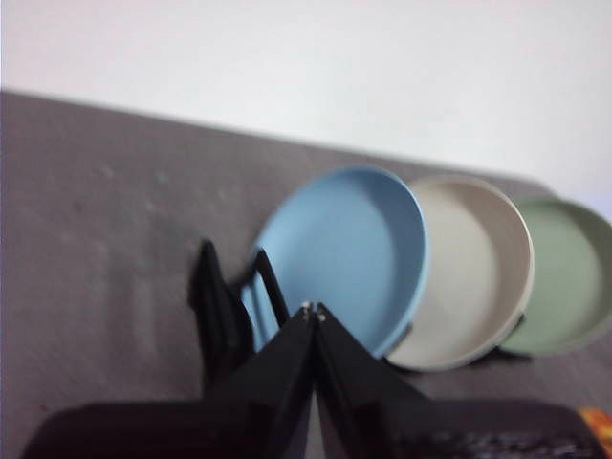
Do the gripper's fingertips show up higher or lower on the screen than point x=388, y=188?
Lower.
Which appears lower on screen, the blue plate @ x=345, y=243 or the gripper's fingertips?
The gripper's fingertips.
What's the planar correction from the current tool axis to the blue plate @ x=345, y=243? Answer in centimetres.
Right: 3.0 cm, down: 8.3 cm.
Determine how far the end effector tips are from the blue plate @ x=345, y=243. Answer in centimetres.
27.7 cm.
